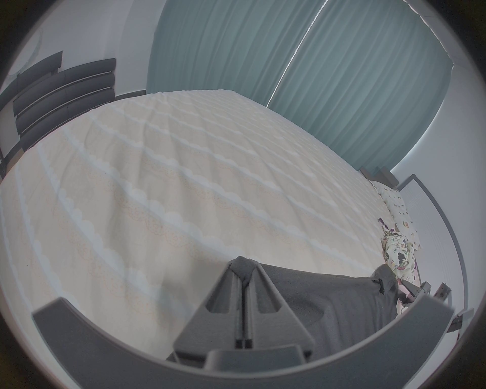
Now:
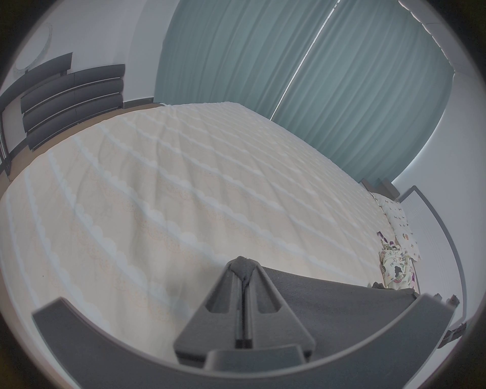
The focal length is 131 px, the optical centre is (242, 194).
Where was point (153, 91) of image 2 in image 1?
[145, 84]
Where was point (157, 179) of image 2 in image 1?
[142, 159]
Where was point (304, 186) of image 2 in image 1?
[302, 168]
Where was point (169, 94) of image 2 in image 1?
[161, 86]
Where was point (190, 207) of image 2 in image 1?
[176, 185]
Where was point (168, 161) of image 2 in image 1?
[156, 142]
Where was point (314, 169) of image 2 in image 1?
[312, 154]
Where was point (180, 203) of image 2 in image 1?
[165, 181]
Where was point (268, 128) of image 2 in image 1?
[263, 113]
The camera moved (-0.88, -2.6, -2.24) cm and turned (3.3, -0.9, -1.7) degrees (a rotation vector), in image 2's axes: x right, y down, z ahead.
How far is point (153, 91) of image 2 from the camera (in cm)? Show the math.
In image 1: (145, 84)
Lens distortion: too large to triangulate
Depth: about 147.8 cm
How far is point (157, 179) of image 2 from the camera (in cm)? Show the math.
In image 1: (142, 159)
Lens distortion: too large to triangulate
Depth: about 20.8 cm
